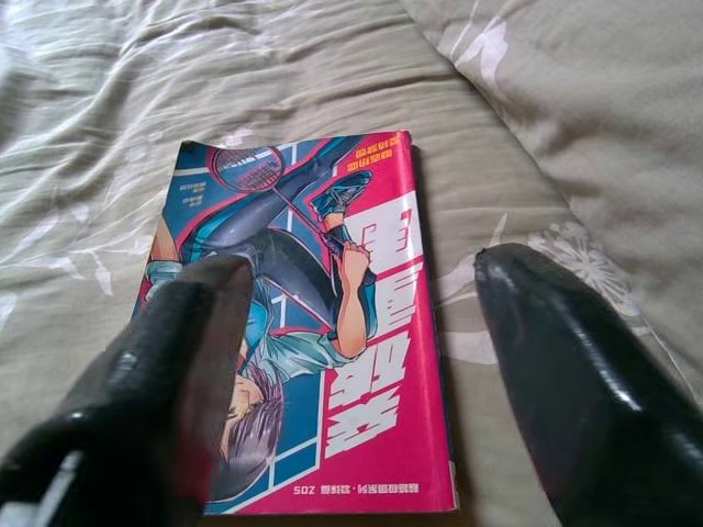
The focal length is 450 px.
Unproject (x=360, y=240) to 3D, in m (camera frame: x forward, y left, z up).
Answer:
(0.237, -0.007, 0.010)

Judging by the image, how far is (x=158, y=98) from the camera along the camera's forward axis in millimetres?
357

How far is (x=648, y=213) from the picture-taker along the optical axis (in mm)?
165

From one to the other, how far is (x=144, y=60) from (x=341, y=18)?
0.180 m

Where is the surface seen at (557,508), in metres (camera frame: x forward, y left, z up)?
(0.071, -0.035, -0.041)

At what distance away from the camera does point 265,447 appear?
18.2 cm

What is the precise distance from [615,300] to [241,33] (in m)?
0.370

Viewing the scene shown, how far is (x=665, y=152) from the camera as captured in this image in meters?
0.158

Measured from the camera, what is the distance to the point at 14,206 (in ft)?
0.998

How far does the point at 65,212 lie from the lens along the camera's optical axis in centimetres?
29.7

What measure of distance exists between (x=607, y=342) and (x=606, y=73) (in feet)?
0.538

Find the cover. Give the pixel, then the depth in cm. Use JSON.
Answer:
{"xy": [319, 317], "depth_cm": 21.4}

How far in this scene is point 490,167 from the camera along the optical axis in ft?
0.847

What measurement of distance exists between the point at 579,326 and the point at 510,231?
0.176 m

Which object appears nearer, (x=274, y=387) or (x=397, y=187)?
(x=274, y=387)

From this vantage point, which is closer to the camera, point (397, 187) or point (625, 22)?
point (625, 22)

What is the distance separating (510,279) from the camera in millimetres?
85
